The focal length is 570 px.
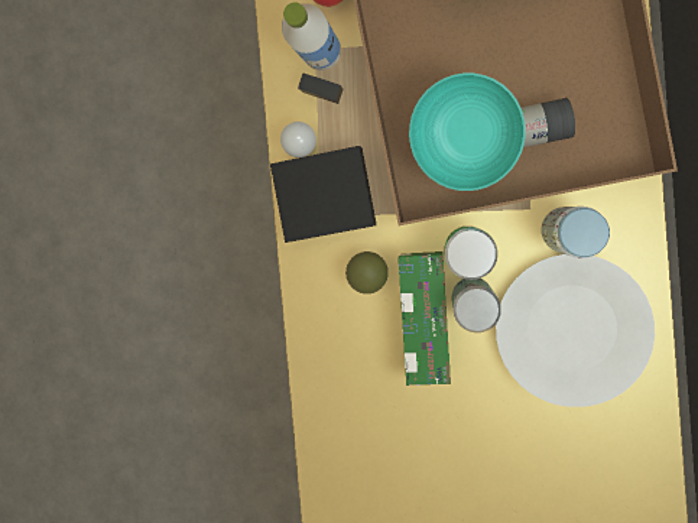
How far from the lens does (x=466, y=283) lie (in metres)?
0.837

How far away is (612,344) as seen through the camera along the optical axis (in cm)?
87.9

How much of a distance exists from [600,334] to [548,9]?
20.07 inches

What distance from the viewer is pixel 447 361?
85.6cm

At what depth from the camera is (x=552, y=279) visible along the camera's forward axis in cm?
88.0

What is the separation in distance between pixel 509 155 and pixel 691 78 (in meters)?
0.759

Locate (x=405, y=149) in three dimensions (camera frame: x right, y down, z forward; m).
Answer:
(0.091, -0.179, 0.905)

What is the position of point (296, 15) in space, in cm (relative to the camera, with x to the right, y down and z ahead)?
(-6.8, -32.5, 74.6)

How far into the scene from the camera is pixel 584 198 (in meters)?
0.870

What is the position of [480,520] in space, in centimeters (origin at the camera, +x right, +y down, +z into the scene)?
(21.3, 41.7, 94.0)

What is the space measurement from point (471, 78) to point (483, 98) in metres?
0.041

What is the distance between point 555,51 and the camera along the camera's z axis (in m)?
0.855

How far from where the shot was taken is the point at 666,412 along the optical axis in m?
0.878

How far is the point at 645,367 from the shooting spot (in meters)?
0.858

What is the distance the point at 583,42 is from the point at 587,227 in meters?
0.309

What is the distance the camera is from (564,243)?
0.756 metres
